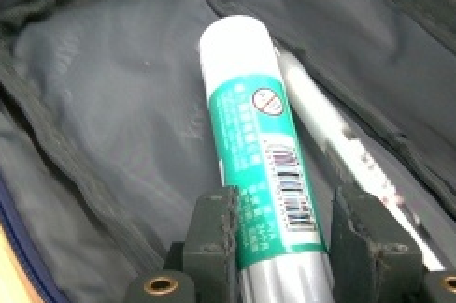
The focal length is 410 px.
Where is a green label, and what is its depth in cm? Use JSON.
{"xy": [258, 150], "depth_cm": 10.1}
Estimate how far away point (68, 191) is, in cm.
11.5
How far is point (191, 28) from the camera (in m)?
0.157
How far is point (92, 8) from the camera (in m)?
0.147
